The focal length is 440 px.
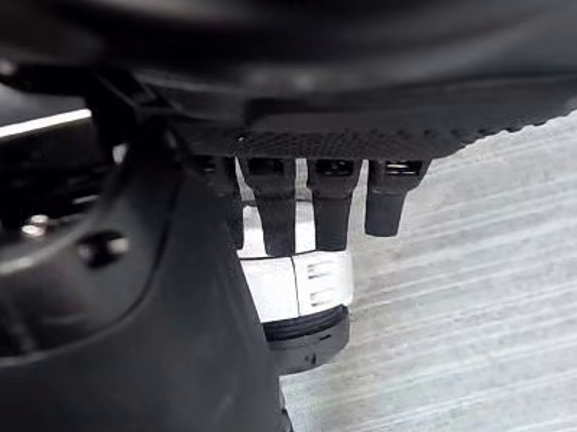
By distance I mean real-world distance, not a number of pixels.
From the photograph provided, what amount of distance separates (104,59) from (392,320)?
2.012 feet

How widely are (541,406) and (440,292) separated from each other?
223 millimetres

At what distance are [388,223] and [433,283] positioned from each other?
0.482m

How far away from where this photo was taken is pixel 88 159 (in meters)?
0.063

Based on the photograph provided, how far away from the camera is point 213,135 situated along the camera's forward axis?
0.255 ft

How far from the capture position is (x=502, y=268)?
0.608m

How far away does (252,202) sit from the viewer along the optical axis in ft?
0.643

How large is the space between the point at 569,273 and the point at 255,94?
2.253ft

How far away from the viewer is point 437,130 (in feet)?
0.256

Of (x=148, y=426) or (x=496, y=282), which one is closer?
(x=148, y=426)

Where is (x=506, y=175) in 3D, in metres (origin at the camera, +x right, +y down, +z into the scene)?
(0.314, -0.058, 0.602)

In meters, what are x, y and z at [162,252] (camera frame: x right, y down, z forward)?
(-0.017, 0.005, 0.062)

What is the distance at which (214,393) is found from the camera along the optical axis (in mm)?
71

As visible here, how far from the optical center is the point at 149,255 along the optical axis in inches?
2.40

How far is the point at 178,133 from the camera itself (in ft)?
0.235

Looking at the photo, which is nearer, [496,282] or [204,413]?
[204,413]

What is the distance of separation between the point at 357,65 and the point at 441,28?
0.011 metres

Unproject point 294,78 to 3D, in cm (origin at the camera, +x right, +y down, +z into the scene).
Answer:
(0.1, -1.9, 5.9)

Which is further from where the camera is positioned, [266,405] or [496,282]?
[496,282]

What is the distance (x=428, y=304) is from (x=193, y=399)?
1.957ft

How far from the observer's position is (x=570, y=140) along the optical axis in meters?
0.601
